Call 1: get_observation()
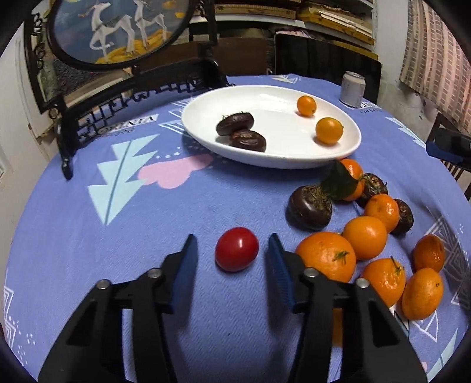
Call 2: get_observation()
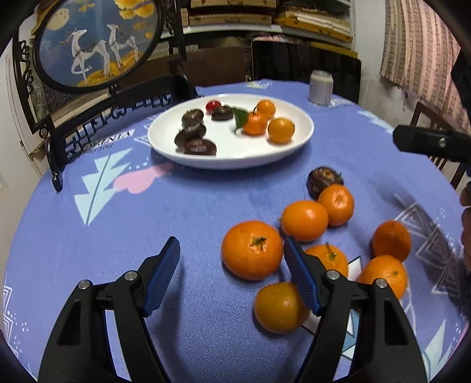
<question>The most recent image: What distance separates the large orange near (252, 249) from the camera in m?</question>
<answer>Approximately 0.110 meters.</answer>
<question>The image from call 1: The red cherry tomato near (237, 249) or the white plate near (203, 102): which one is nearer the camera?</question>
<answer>The red cherry tomato is closer to the camera.</answer>
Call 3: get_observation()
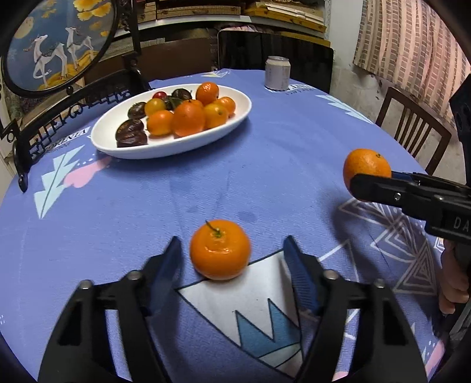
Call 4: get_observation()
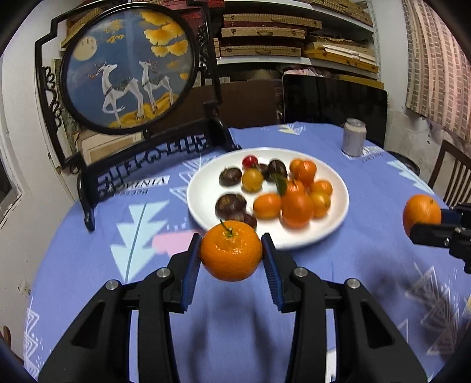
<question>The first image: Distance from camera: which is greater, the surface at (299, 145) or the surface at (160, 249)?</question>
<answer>It's the surface at (299, 145).</answer>
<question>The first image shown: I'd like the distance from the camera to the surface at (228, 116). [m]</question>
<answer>Around 0.196 meters.</answer>
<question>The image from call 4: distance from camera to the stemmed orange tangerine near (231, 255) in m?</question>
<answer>0.099 meters, roughly.</answer>
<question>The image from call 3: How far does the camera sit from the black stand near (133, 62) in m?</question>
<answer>Roughly 0.318 meters.</answer>
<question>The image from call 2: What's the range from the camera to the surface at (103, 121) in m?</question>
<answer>That's 0.297 meters.</answer>
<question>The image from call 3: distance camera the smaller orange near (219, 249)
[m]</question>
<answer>Approximately 0.100 meters.</answer>
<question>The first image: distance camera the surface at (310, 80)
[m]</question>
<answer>Somewhere near 0.493 meters.</answer>
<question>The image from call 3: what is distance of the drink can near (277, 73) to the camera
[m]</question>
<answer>Approximately 0.370 meters.</answer>
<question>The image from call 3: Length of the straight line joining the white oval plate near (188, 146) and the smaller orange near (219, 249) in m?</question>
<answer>About 0.121 meters.</answer>
